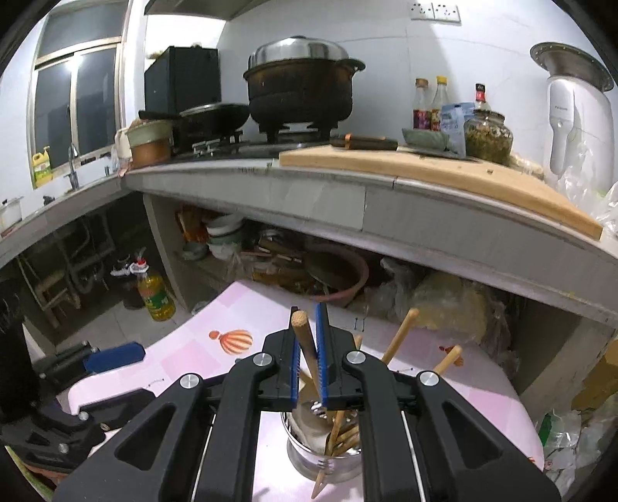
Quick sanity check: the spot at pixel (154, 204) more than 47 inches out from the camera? No
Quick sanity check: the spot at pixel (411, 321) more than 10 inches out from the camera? No
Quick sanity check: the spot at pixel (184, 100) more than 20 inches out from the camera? Yes
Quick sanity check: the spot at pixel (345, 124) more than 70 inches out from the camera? No
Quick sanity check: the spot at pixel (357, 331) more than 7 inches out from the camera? Yes
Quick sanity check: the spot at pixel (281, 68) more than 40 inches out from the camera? No
